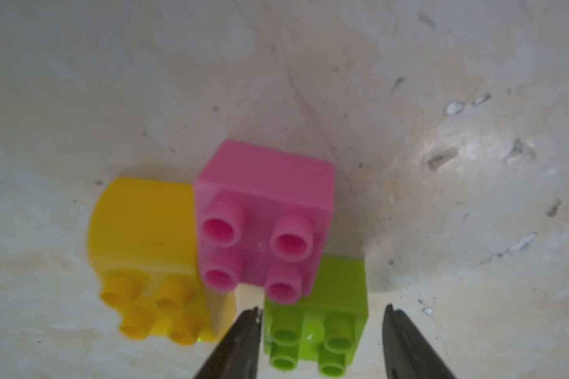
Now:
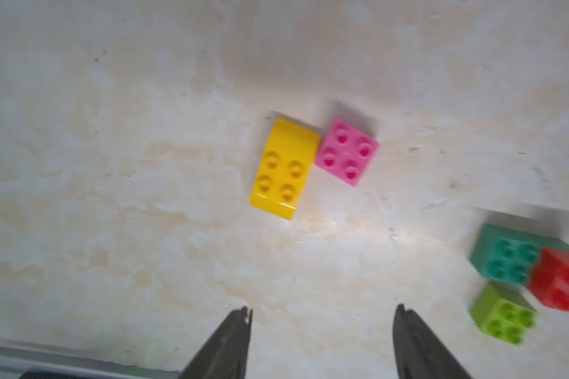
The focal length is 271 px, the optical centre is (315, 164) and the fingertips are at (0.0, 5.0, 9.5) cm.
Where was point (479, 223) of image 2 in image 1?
out of view
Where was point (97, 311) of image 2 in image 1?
out of view
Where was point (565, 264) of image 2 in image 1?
out of view
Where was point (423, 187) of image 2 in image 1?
[477, 228]
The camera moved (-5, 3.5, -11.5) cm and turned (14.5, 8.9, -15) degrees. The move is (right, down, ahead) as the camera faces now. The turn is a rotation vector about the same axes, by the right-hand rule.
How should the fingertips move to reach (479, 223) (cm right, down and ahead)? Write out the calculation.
In image 1: out of view, so can't triangulate
Estimated depth ≈ 20.2 cm
Right of the camera ≈ 12.2 cm
Down from the camera ≈ 4.0 cm
Offset = (right, down, depth) − fingertips = (12.2, 4.0, 20.2) − (0.0, 5.0, 9.5) = (12.2, -1.0, 10.7) cm
Between the fingers? no
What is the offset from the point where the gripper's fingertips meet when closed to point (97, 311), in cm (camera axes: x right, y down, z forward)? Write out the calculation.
In image 1: out of view, so can't triangulate
Estimated depth ≈ 23.5 cm
Right of the camera ≈ -19.0 cm
Down from the camera ≈ 11.9 cm
Offset = (right, down, depth) − fingertips = (-19.0, 11.9, 23.5) − (0.0, 5.0, 9.5) = (-19.0, 6.9, 14.0) cm
Between the fingers? no
